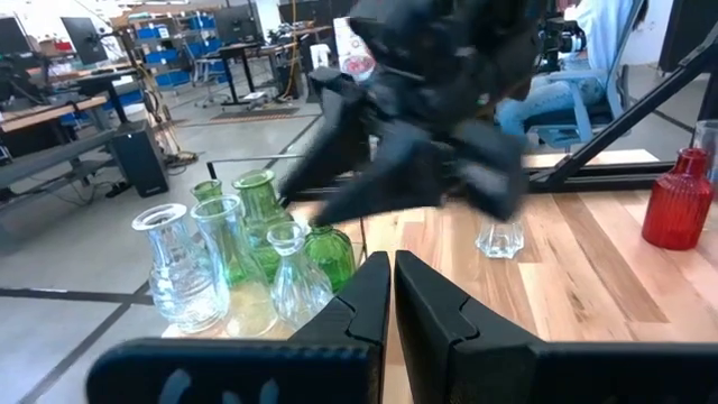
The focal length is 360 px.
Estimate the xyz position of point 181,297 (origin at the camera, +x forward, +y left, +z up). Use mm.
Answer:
(367, 183, -94)

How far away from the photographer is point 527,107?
6.766 ft

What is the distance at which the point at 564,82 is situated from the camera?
194.2 centimetres

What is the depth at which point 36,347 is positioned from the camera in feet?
5.68

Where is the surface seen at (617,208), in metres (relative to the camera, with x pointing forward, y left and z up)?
(0.588, -0.419, -0.004)

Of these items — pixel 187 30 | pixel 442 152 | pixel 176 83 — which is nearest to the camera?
pixel 442 152

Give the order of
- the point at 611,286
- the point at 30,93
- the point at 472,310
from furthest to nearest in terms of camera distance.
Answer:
the point at 30,93 > the point at 611,286 > the point at 472,310

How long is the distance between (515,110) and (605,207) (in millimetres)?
1671

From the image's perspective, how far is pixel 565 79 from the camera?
1937 millimetres

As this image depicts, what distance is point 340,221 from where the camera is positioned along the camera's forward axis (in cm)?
21.1

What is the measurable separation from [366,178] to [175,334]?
319 millimetres

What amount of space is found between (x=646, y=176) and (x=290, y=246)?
2.132ft

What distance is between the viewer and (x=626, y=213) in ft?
1.87

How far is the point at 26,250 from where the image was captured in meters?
2.64

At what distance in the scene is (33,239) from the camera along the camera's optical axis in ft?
9.17

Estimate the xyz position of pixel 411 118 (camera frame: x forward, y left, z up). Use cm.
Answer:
(23.1, -3.2, 5.6)

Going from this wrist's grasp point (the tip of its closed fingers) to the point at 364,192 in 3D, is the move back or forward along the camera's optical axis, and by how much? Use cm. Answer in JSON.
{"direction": "forward", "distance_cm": 9.8}

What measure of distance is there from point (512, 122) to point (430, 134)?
2.17 meters

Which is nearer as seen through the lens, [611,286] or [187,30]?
[611,286]

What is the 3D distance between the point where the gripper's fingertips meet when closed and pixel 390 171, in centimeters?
10.6

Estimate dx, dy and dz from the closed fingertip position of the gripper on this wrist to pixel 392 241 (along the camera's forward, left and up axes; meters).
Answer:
(0.479, -0.039, -0.039)

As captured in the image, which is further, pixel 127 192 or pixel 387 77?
pixel 127 192

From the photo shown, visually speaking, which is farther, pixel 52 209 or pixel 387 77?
pixel 52 209

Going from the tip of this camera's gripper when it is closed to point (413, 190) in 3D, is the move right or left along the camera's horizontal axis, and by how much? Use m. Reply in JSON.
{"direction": "right", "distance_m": 0.022}

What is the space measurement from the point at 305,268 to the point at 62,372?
186.9 cm

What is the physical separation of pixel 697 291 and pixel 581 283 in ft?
0.39

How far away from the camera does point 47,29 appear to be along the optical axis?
3655 millimetres
